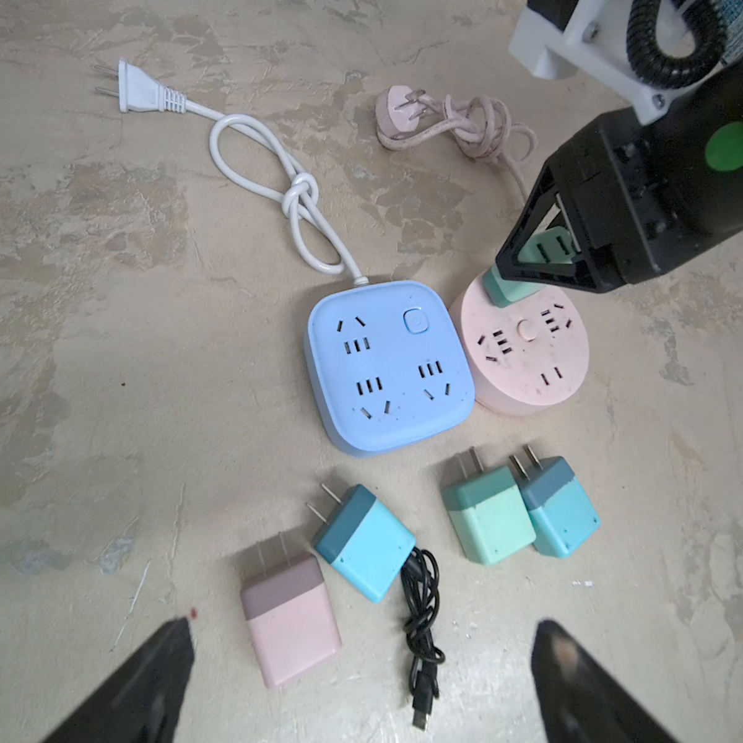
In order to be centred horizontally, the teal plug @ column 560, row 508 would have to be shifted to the left.
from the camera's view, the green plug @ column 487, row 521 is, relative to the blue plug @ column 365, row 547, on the right.
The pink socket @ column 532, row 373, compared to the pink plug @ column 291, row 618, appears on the right side in the image.
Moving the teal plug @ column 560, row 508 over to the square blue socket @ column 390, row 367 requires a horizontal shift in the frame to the left.
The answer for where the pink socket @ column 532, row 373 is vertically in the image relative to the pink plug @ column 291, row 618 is up.
